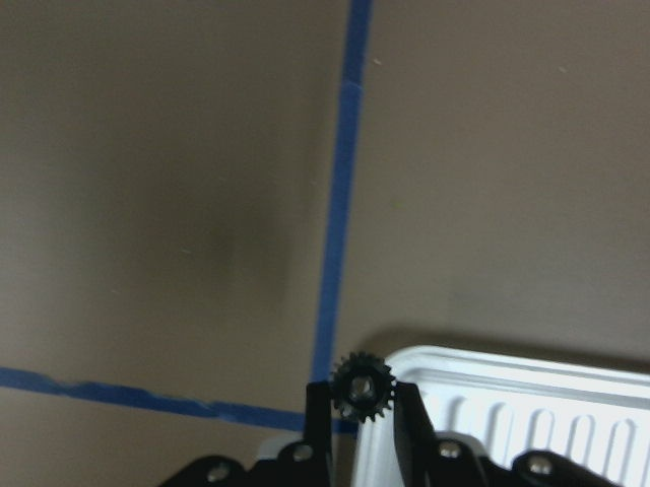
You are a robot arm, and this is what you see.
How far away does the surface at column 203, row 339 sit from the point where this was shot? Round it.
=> 9 inches
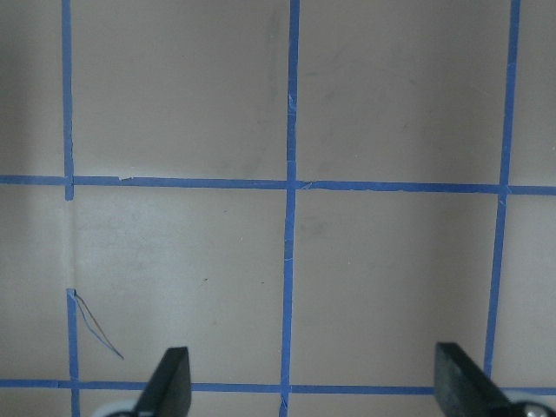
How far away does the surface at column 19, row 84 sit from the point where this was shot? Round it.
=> 17 inches
